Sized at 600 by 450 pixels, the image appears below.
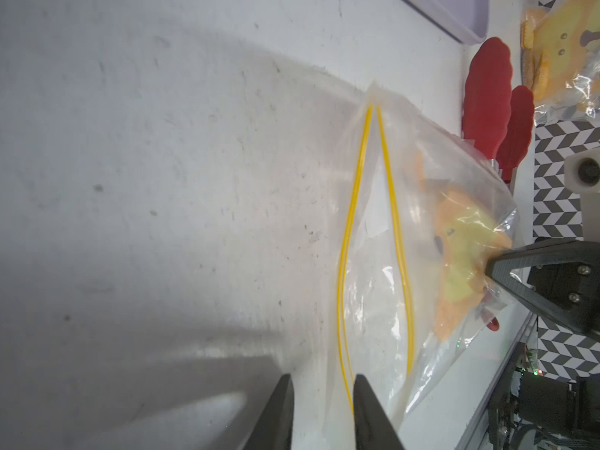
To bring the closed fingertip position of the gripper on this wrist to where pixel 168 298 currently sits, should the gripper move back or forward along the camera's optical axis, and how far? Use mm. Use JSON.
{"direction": "back", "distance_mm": 20}

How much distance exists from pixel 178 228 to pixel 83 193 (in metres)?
0.022

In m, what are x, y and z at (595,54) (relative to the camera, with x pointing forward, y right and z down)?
(0.357, 0.417, -0.227)

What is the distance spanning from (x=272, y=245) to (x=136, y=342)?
0.050 m

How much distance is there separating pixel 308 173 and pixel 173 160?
0.053 metres

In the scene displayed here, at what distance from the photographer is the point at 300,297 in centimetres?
10.5

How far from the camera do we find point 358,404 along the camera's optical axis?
7.5 cm

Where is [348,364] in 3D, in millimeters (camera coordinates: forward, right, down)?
(123, 24, 65)

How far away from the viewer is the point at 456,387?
0.767 feet

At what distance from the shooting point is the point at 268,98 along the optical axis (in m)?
0.095

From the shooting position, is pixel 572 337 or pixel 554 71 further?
pixel 572 337

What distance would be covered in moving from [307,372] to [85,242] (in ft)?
0.302

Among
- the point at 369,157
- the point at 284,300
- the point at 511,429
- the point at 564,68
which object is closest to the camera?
the point at 284,300

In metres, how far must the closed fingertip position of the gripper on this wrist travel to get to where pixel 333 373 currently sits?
0.032

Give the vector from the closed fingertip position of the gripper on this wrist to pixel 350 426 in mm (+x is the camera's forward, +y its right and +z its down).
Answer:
(31, 24, 42)

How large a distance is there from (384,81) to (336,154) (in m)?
0.062

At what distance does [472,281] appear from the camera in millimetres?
208

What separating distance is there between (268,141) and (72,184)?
0.191 feet

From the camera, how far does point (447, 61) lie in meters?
0.215

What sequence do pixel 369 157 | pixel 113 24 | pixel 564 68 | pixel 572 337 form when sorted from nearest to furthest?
pixel 113 24 → pixel 369 157 → pixel 564 68 → pixel 572 337

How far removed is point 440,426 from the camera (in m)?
0.213

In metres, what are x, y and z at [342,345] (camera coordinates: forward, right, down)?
(0.122, 0.021, 0.056)

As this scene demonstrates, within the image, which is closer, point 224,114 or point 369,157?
point 224,114

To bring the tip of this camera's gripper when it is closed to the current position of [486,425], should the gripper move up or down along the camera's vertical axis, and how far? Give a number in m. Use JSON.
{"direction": "down", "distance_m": 0.172}

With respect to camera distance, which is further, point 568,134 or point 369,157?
point 568,134

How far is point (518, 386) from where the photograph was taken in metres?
0.324

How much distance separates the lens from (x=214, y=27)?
3.21 inches
